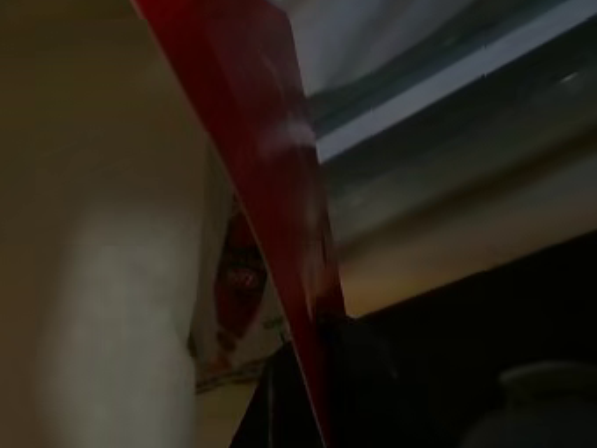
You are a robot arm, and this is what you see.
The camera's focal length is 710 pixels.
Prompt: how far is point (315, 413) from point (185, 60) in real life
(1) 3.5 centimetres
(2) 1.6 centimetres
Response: 1

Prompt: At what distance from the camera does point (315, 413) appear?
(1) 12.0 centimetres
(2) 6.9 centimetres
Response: 2

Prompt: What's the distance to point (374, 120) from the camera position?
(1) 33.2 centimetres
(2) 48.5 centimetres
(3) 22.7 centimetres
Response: 1

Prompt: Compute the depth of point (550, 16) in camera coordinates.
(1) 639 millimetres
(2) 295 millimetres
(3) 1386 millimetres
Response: 2

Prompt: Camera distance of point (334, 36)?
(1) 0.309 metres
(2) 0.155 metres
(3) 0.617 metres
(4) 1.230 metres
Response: 1

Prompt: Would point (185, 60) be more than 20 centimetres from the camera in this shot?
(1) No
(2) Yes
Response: 1

